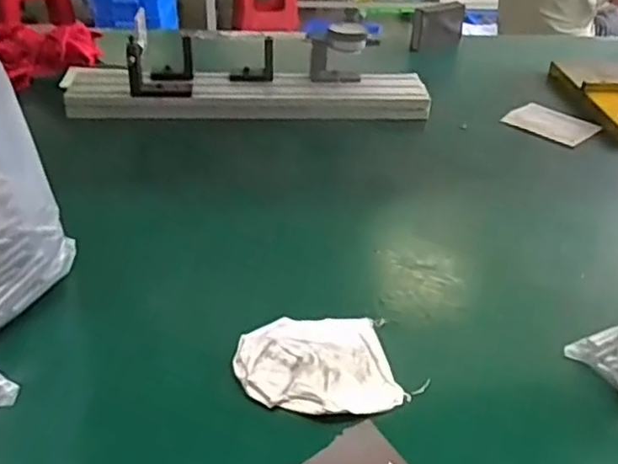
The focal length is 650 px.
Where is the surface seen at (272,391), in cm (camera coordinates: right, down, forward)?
(-2.6, 11.3, 45.9)

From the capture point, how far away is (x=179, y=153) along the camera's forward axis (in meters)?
0.936

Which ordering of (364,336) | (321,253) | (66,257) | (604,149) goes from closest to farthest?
(364,336) < (66,257) < (604,149) < (321,253)

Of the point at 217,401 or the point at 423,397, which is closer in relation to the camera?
the point at 423,397

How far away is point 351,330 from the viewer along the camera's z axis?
52.6 cm

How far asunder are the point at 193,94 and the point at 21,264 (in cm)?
45.1

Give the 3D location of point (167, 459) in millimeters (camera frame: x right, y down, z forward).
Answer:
(-127, 204, 582)

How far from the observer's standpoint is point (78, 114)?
34.43 inches

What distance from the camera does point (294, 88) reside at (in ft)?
3.067

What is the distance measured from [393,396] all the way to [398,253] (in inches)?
23.43

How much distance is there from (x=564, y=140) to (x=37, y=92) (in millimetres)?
794

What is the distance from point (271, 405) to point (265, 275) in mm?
569

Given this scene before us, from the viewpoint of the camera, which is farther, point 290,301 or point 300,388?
point 290,301

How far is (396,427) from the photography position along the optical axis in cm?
44.7

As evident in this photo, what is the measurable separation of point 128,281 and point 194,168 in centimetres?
19.0

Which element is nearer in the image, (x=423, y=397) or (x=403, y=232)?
(x=423, y=397)

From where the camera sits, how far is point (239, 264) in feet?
3.295

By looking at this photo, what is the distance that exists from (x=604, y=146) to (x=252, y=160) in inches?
20.07

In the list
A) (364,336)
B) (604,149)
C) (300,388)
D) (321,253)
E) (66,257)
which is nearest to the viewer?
(300,388)

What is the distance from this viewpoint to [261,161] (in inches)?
38.50

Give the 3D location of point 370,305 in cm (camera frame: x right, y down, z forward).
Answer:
(10.1, 12.1, 106.5)

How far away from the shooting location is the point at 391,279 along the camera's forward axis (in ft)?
3.414

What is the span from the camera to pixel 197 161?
0.948m
